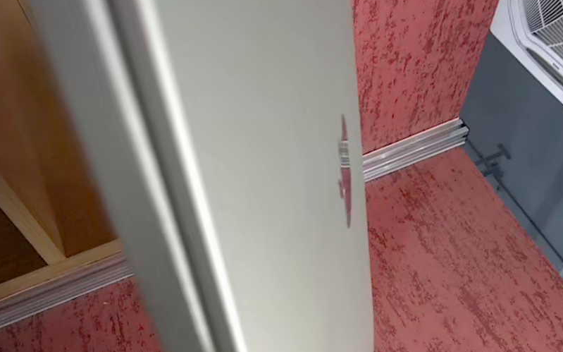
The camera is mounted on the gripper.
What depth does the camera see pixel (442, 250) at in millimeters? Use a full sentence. In this image, the depth of pixel (442, 250) is roughly 835mm.
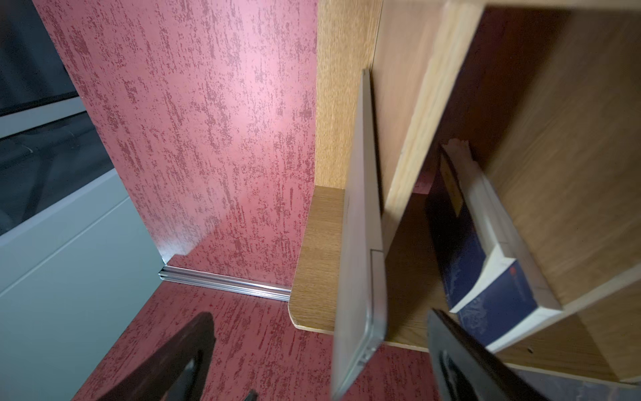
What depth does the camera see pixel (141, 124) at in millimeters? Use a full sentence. In this image, the depth of pixel (141, 124) is roughly 495mm.
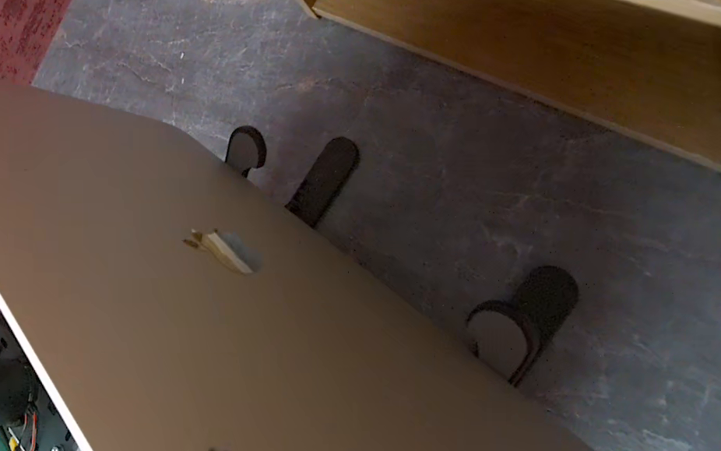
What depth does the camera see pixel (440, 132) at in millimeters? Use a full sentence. In this image, the depth of pixel (440, 132) is roughly 435mm.
